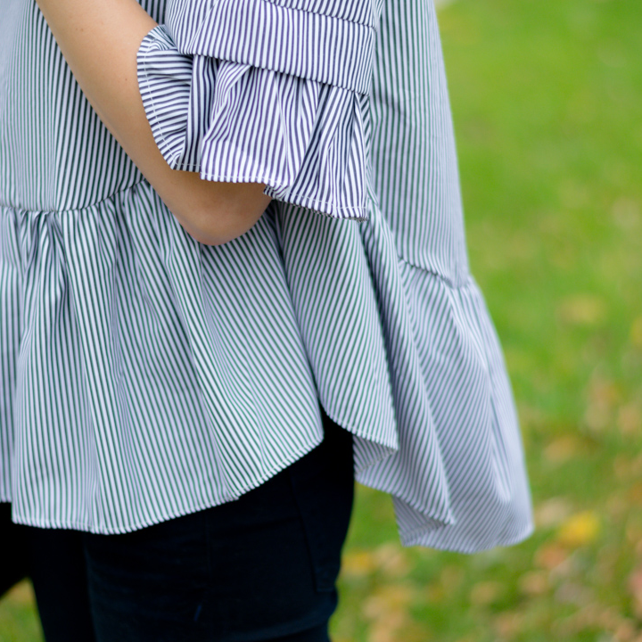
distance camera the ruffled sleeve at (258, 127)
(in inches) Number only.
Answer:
36.0
